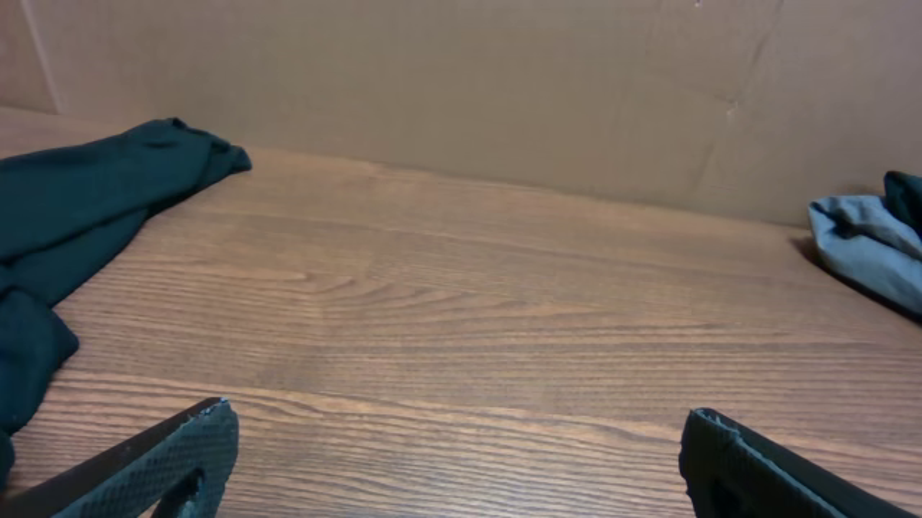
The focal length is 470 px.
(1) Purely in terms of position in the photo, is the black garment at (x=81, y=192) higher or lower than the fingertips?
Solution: Higher
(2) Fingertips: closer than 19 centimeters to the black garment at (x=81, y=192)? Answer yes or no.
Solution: No
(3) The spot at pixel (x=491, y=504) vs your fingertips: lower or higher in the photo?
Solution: Lower
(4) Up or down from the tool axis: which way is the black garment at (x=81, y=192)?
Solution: Down
